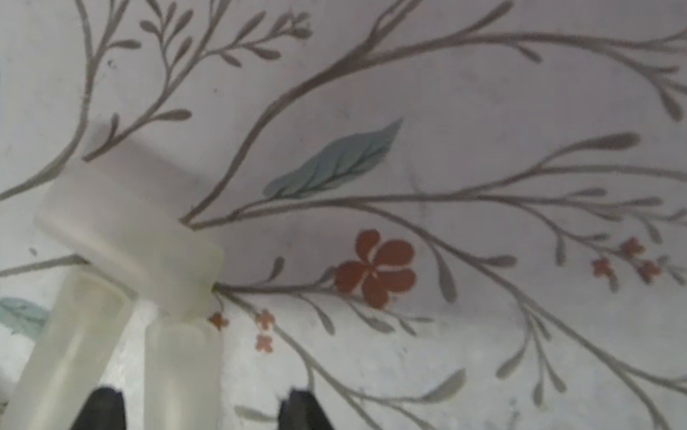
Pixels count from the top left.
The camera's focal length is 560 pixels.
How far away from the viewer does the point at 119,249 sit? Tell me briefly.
Roughly 0.108 m.
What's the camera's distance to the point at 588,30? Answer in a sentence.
That's 0.117 m.
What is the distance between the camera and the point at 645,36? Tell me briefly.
0.119 m, roughly.
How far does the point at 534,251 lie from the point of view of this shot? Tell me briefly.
About 0.129 m from the camera.
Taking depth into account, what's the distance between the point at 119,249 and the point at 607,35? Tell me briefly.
~0.101 m
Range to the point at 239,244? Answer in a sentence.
It's 0.120 m away.
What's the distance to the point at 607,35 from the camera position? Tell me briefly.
0.118 m.
